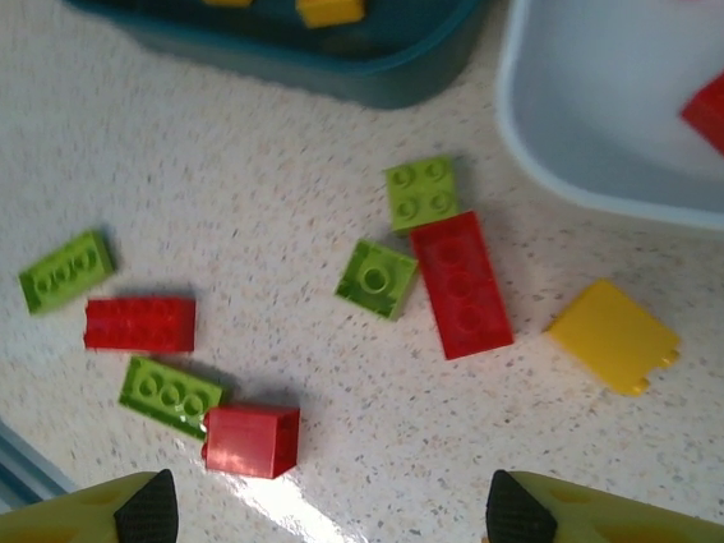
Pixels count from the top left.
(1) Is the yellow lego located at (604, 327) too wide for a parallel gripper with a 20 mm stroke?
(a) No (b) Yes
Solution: b
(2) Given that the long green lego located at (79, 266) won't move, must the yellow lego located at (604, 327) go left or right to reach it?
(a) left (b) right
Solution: a
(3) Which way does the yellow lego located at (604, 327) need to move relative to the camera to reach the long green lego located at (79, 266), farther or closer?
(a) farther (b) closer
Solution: a
